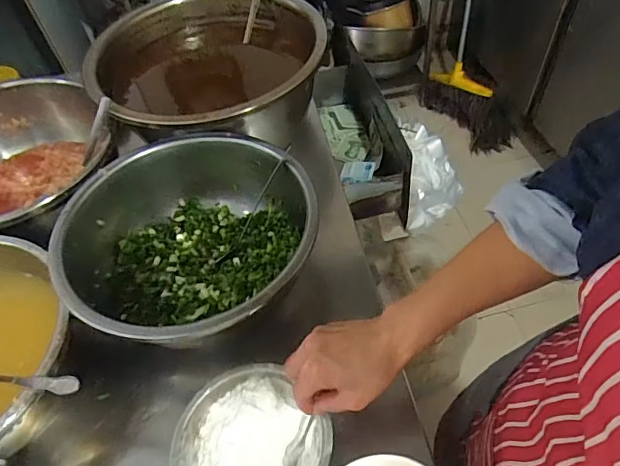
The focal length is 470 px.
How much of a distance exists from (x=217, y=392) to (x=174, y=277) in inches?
6.13

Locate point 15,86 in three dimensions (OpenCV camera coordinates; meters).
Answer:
(-0.444, -0.223, 0.755)

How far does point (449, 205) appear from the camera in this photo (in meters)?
1.059

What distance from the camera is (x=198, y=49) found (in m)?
0.889

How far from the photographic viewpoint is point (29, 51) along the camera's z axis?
1.601m

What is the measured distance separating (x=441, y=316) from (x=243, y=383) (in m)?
0.229

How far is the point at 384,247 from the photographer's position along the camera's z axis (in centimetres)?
111.3

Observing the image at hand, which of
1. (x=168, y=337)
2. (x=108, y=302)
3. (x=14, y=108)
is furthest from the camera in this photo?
(x=14, y=108)

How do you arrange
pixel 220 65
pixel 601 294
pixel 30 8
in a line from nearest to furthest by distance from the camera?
pixel 601 294, pixel 220 65, pixel 30 8

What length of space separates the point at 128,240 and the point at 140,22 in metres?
0.404

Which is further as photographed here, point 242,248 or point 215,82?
point 215,82

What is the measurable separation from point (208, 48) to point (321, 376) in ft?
2.307

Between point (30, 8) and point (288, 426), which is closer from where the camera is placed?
point (288, 426)

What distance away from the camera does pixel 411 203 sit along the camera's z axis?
3.440 ft

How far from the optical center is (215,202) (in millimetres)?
695

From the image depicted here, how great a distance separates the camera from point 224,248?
65.2 centimetres

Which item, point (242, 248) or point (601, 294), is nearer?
point (601, 294)

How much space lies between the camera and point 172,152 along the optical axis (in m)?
0.635

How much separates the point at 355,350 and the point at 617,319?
0.758 feet

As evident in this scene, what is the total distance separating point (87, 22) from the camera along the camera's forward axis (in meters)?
2.213

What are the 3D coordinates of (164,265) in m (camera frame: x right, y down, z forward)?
(-0.181, 0.041, 0.612)

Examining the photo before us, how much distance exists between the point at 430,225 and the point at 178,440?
782 millimetres

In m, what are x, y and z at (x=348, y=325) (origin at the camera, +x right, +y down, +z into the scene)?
(0.036, 0.083, 0.423)
